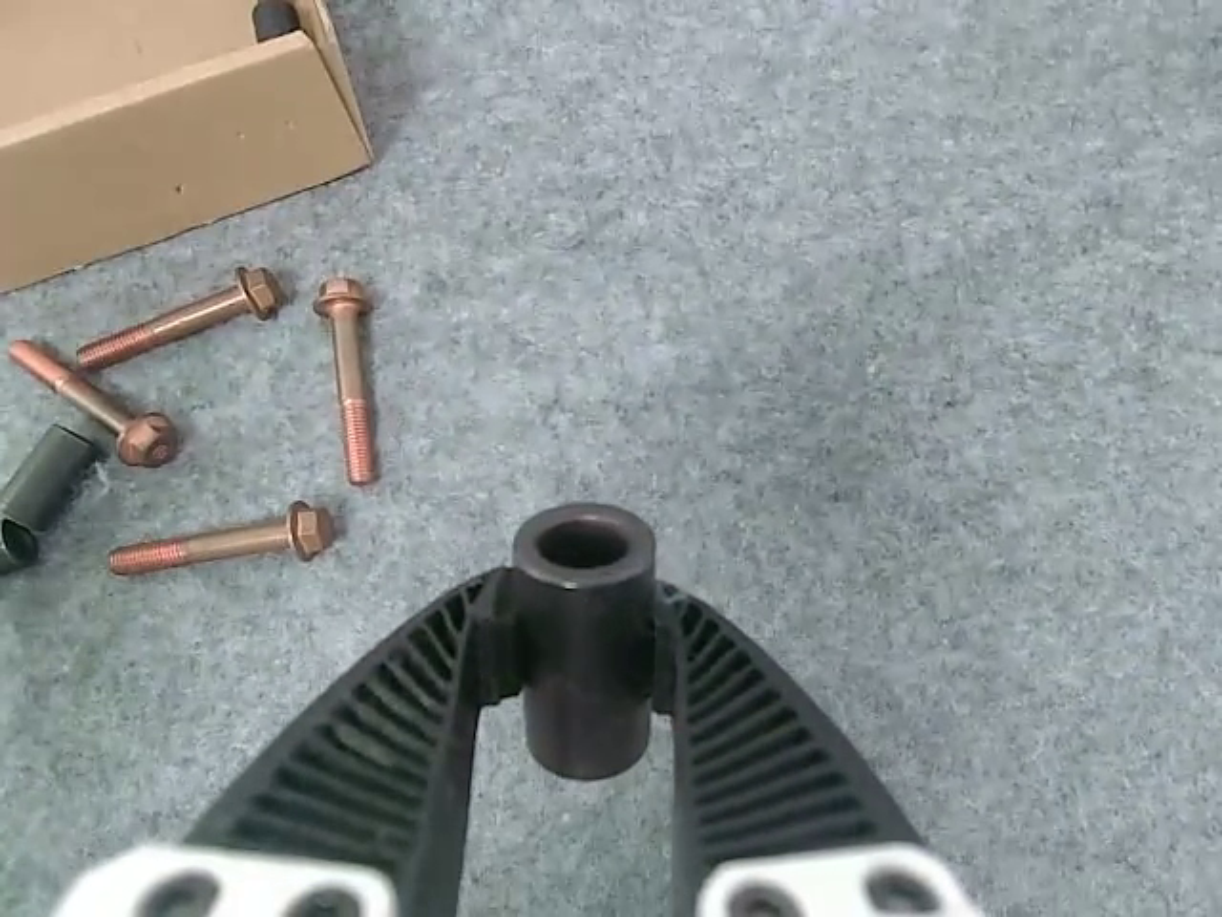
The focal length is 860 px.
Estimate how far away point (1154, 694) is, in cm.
28.4
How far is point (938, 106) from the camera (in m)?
0.346
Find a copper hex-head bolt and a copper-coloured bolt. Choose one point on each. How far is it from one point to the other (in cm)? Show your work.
Copper hex-head bolt: pixel (308, 530), depth ~ 28.3 cm
Copper-coloured bolt: pixel (256, 295), depth ~ 30.9 cm
Offset in the image plane ~ 8.7 cm
Depth offset = 30.9 - 28.3 = 2.6 cm
Straight-line distance = sqrt(offset in the image plane**2 + depth offset**2) = sqrt(8.7**2 + 2.6**2) = 9.1 cm
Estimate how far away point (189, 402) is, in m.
0.312
